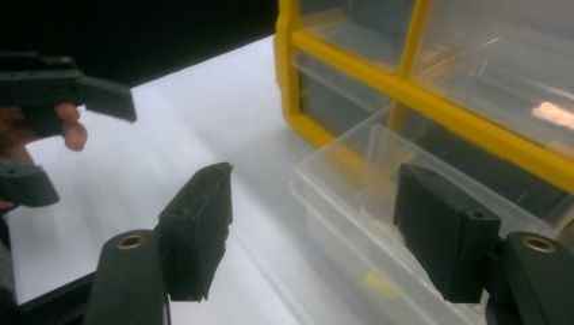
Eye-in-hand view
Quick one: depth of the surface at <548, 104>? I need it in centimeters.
14.8 centimeters or so.
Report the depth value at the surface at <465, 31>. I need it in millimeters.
Roughly 166 millimeters.
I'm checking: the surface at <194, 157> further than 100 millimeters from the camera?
Yes.
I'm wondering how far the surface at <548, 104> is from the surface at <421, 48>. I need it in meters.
Roughly 0.075 meters.
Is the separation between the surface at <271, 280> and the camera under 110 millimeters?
No.
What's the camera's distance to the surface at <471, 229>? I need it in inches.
About 2.6 inches.
